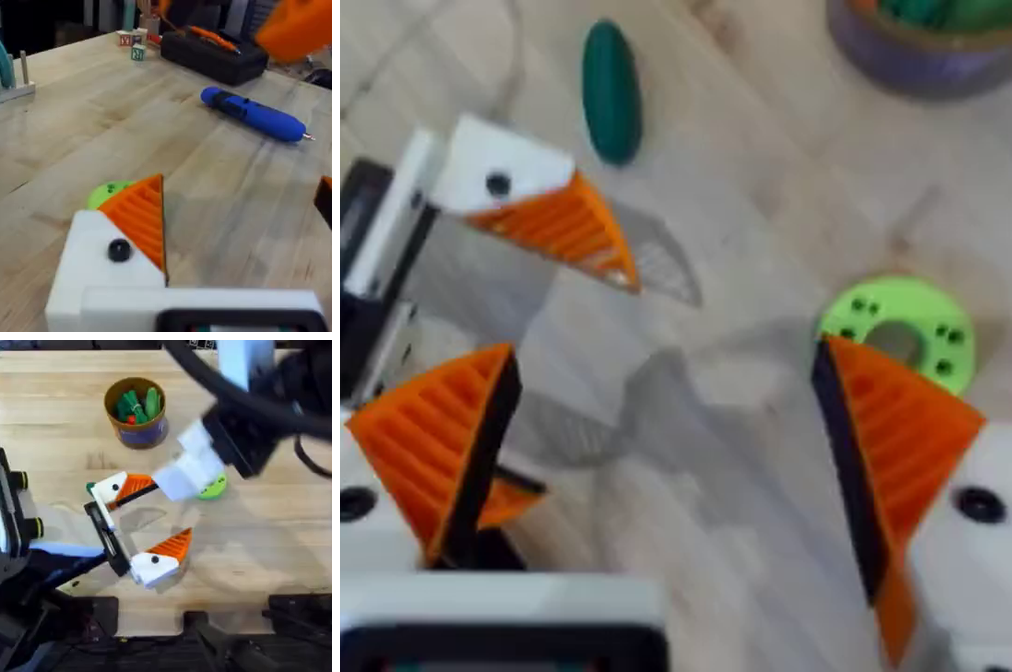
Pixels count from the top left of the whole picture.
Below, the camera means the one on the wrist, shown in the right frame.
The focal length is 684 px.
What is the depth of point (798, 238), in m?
0.429
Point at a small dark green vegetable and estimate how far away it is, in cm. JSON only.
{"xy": [611, 88], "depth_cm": 41.8}
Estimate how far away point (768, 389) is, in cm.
43.4
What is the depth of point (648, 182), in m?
0.445
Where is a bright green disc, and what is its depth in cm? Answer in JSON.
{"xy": [897, 335], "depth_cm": 41.4}
